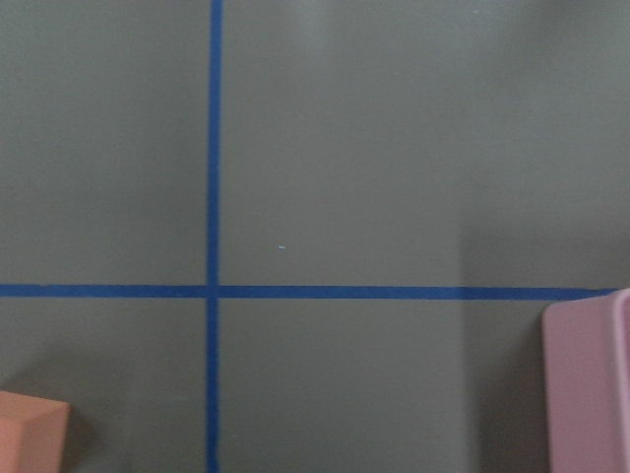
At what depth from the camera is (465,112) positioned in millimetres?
387

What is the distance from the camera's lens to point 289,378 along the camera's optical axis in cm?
35.8

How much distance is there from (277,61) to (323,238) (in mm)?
158

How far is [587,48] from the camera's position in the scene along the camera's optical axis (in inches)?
15.60

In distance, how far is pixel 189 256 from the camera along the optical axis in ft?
1.211

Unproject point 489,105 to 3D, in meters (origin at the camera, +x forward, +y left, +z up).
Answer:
(0.388, -0.149, 0.113)

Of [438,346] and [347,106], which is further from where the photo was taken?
[347,106]

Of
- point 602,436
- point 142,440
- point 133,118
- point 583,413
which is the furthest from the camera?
point 133,118

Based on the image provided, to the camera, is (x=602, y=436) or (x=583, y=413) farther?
(x=583, y=413)

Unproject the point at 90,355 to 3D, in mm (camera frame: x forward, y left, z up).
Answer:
(359, 177, -92)

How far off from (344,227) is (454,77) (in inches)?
6.35

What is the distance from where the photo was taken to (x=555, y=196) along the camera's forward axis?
379 mm

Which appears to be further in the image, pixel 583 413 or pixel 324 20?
pixel 324 20

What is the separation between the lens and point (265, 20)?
39.7 centimetres

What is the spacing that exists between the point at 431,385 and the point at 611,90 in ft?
0.969

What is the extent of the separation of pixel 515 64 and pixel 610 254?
179mm

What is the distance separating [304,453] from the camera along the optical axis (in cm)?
35.1

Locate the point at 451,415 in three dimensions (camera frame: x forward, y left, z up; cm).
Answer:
(35.5, -10.6, -13.7)

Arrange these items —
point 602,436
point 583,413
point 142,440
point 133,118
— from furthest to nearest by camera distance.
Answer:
point 133,118 > point 142,440 > point 583,413 > point 602,436

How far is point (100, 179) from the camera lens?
0.377 meters

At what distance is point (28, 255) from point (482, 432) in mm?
387

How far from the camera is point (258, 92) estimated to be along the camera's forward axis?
1.273ft

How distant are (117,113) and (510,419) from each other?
0.402 metres
